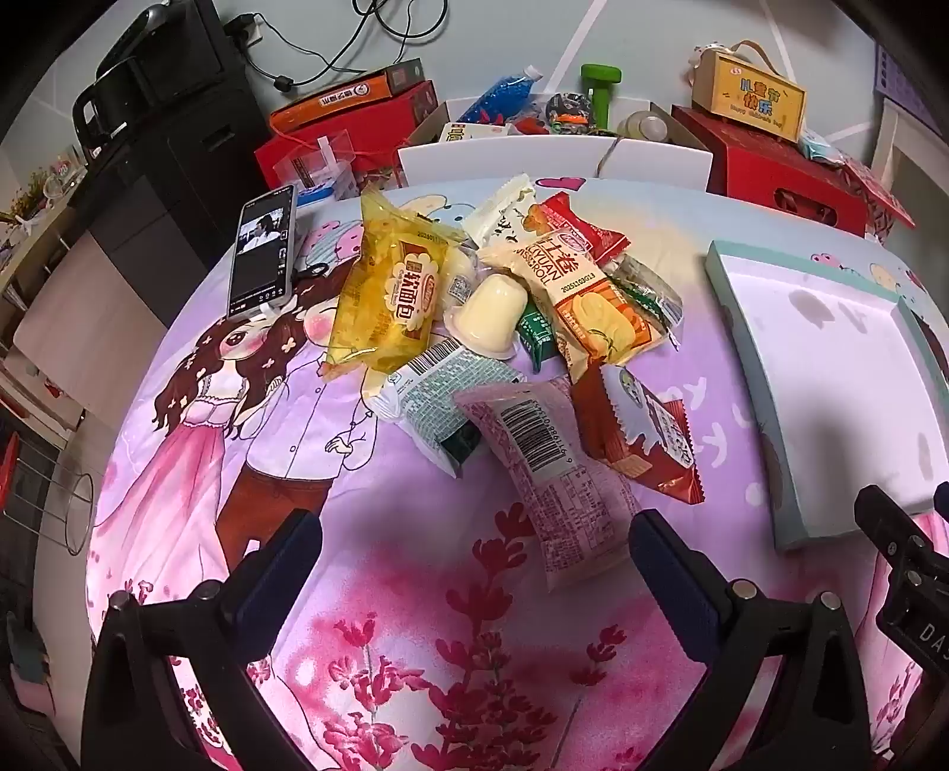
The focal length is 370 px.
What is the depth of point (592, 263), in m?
0.176
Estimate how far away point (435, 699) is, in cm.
13.4
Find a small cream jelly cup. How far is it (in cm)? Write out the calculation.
Pixel: (493, 315)
Opposite edges: (475, 352), (494, 273)
Size in the image = √((494 − 475)² + (352 − 273)²) = 81 px
Physical size ≈ 4.5 cm
Distance = focal length × physical size ÷ size in the image = 370 × 4.5 ÷ 81 = 20.6 cm
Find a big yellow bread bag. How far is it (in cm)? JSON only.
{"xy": [386, 297], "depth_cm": 17.8}
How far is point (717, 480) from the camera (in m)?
0.165
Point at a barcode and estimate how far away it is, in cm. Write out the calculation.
Pixel: (535, 436)
Opposite edges: (517, 404), (550, 464)
Size in the image = √((550 − 517)² + (464 − 404)²) = 68 px
Physical size ≈ 3.1 cm
Distance = focal length × physical size ÷ size in the image = 370 × 3.1 ÷ 68 = 16.9 cm
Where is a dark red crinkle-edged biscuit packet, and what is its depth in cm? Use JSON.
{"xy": [641, 427], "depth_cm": 13.8}
